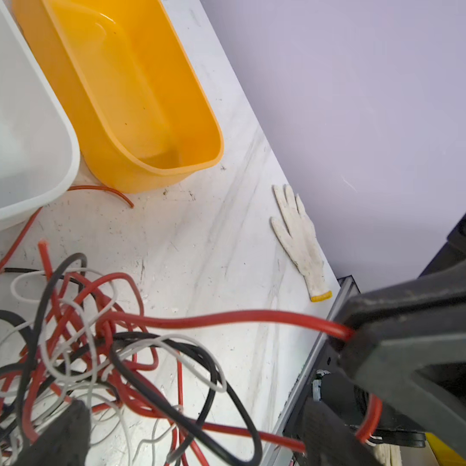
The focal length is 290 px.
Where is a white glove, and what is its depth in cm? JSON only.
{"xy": [298, 240], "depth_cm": 53.1}
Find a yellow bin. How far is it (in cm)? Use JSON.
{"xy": [107, 49], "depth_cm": 35.2}
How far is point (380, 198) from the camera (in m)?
0.57
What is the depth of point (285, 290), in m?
0.46
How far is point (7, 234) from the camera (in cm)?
22.3
